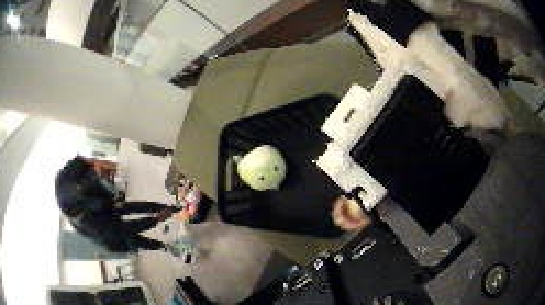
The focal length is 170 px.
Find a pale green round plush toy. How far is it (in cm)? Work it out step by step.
Position in the image: (262, 167)
Edge pixels: (252, 149), (272, 189)
Apparent size = √((272 - 252)² + (189 - 149)²) = 45 px
True size ≈ 11.9 cm
Distance from the camera = focal length · true size / apparent size = 170 · 11.9 / 45 = 45.0 cm
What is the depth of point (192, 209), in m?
1.286
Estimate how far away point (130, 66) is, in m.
0.795
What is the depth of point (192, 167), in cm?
86.1
